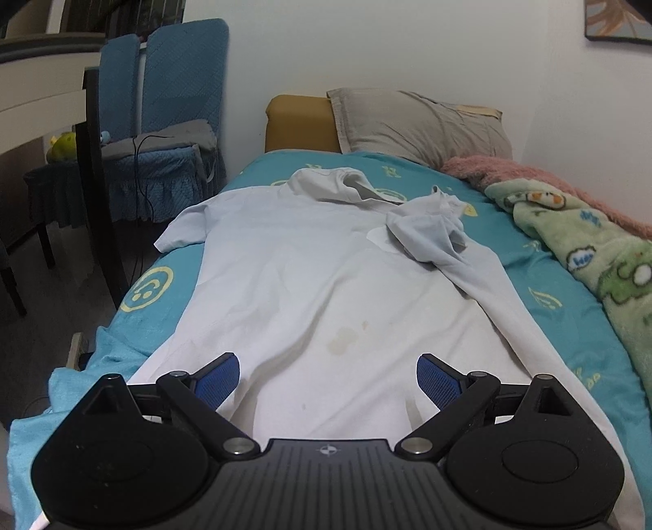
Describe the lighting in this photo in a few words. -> Soft, fairly even indoor light
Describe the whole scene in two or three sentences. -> A white long-sleeved garment is spread out on a bed with a teal patterned sheet, with a grey pillow and soft blankets towards the far end. Blue-covered chairs and part of a table stand to the left against a pale wall. A black two-fingered gripper with blue pads reaches in from the bottom edge.
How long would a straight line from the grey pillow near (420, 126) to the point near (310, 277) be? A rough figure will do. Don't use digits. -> eight hundred two millimetres
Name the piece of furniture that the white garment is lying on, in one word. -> Bed
